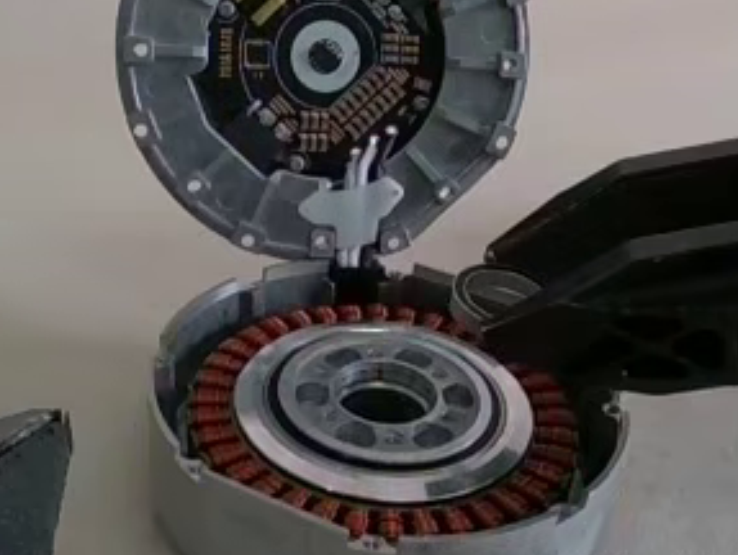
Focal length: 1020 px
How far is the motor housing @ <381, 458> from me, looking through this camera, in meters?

Approximately 0.179 m.

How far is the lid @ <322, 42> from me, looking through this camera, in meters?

Approximately 0.201 m.

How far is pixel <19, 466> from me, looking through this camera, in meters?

Approximately 0.085 m.

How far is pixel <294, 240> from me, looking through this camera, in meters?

Approximately 0.212 m.

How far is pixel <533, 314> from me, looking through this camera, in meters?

Approximately 0.189 m.

